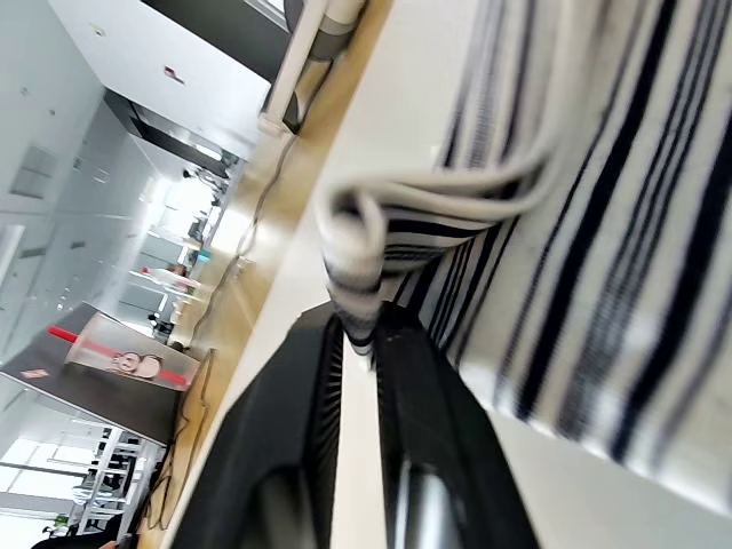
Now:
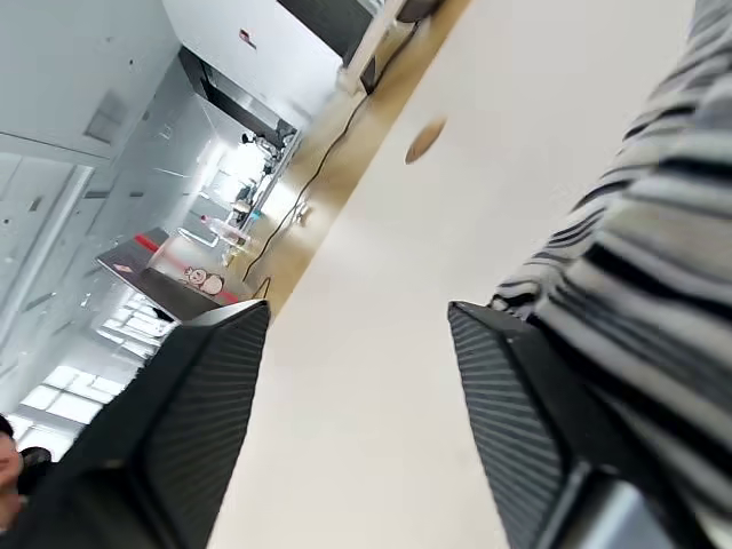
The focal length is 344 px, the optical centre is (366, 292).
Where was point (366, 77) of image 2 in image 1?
[289, 117]
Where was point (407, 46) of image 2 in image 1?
[328, 79]
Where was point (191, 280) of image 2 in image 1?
[121, 368]
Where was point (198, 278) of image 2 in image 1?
[129, 364]
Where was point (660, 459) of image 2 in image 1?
on the gripper
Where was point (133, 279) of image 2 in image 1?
[48, 383]
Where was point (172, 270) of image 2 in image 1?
[97, 360]
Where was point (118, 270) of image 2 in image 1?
[27, 378]
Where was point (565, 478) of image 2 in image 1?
on the gripper
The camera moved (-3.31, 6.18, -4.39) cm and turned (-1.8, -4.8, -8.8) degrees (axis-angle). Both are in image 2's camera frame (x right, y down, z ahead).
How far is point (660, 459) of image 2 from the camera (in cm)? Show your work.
Match in image 1: it moves with the camera, so can't triangulate
Depth by eye ≈ 5.7 cm
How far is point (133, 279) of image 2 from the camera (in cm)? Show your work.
Match in image 1: (48, 383)
Lens distortion: small
With the camera's turn undone = (48, 383) rotated by (1.8, 4.8, 8.8) degrees = (91, 322)
Shift in y = 322 - 279 = 43 px
Pixels from centre = 322 - 292 = 30 px
Depth = (focal length × move down - pixels from centre × move ahead) / shift = (344 × 6.18 - 30 × (-4.39)) / 43 = (2125.92 - (-131.7)) / 43 = 2257.62 / 43 = 52.5 cm
